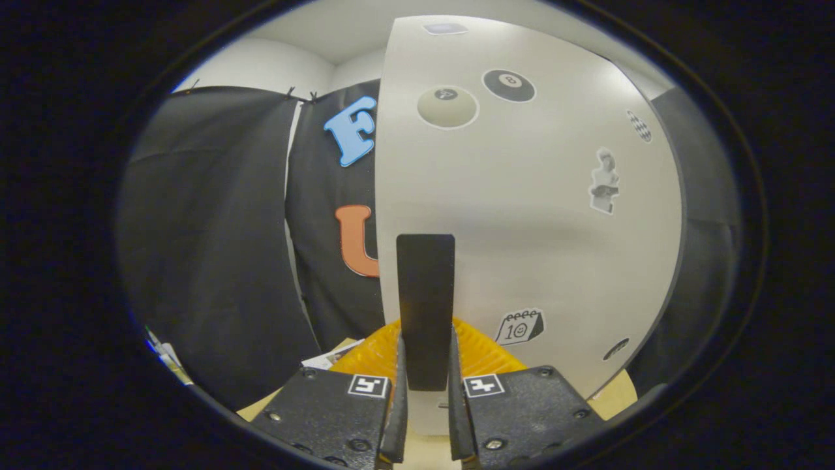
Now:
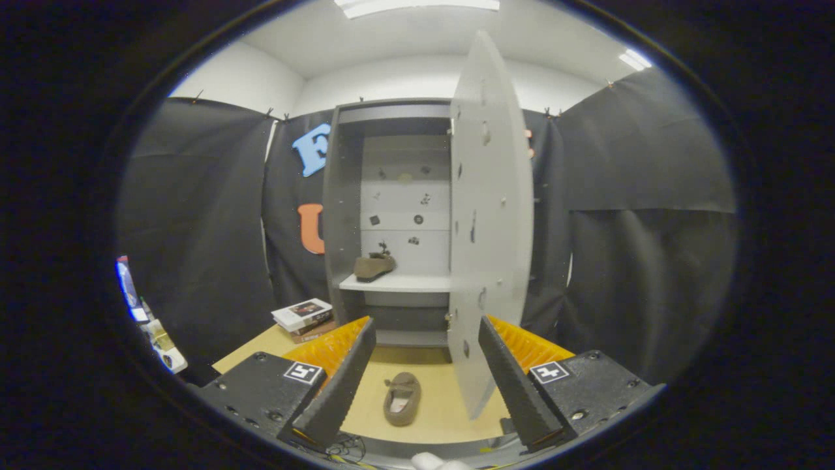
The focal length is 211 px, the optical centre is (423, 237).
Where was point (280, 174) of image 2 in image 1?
[310, 167]
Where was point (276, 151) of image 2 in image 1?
[302, 138]
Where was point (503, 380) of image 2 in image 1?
on the gripper
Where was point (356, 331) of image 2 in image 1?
moved
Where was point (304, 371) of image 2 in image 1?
on the gripper
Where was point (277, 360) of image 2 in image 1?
on the gripper
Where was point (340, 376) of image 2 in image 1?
on the gripper
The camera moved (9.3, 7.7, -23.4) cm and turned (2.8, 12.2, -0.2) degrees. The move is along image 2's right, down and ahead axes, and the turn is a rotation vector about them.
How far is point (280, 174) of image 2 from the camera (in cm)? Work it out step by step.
Same point in image 1: (310, 167)
Lens distortion: too large to triangulate
Depth by eye ~ 95.5 cm
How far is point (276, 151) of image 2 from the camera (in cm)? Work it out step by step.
Same point in image 1: (302, 138)
Lens distortion: too large to triangulate
Depth by eye ~ 93.5 cm
